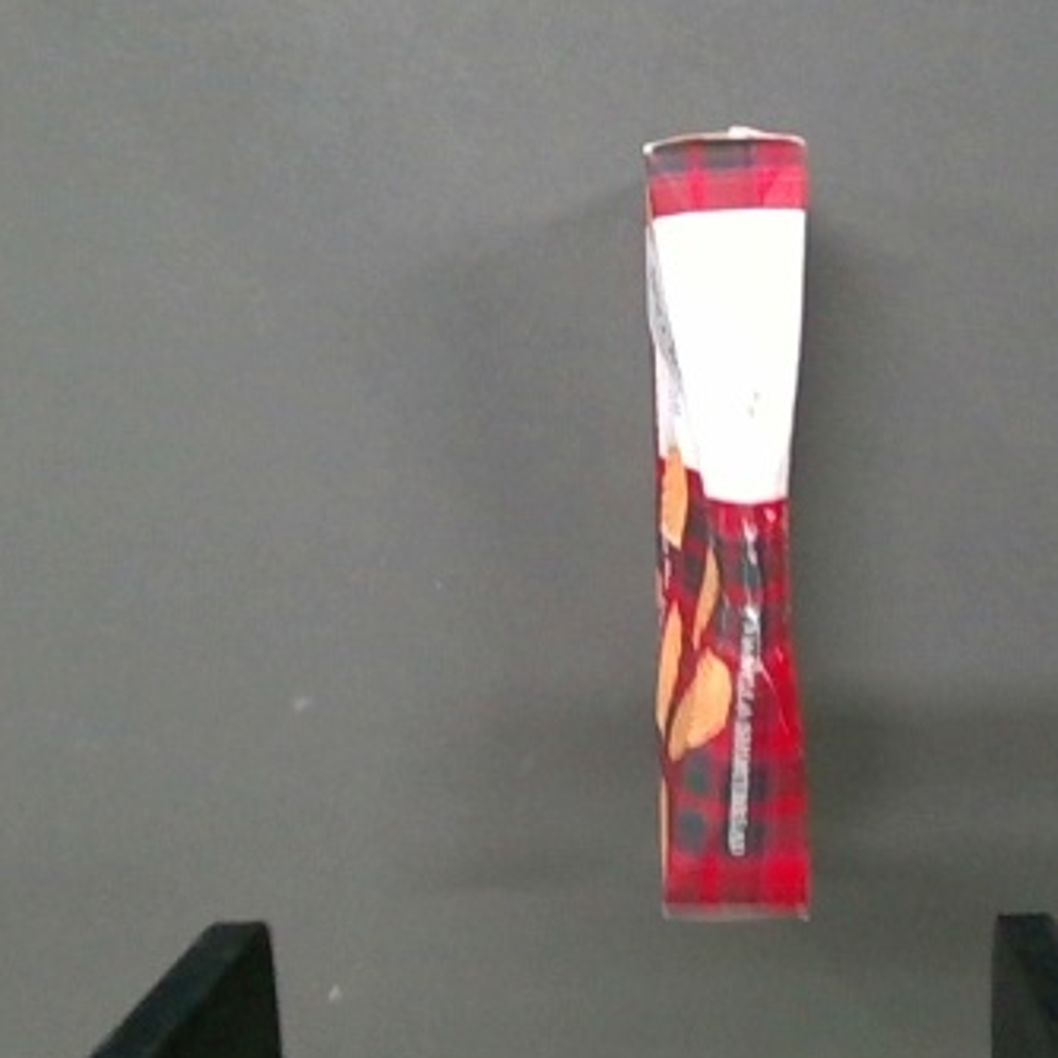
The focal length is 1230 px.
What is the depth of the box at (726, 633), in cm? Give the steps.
Real size ≈ 21.0 cm
Endpoints: (725, 134), (728, 913)
Size in the image = √((728 − 725)² + (913 − 134)²) = 779 px
Depth = focal length × real size / size in the image = 1230 × 21.0 / 779 = 33.2 cm
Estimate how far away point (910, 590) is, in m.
0.433
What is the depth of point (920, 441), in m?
0.424
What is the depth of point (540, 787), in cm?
44.6
